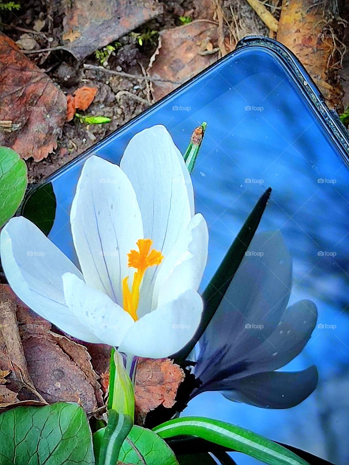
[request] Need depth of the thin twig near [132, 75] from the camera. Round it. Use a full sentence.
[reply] The camera depth at the thin twig near [132, 75] is 21 cm.
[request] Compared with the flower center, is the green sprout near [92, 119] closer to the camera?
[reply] Nope.
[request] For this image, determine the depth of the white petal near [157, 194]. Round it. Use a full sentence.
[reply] Measured from the camera, the white petal near [157, 194] is 16 cm away.
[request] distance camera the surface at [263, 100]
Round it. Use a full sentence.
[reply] The surface at [263, 100] sits 20 cm from the camera.
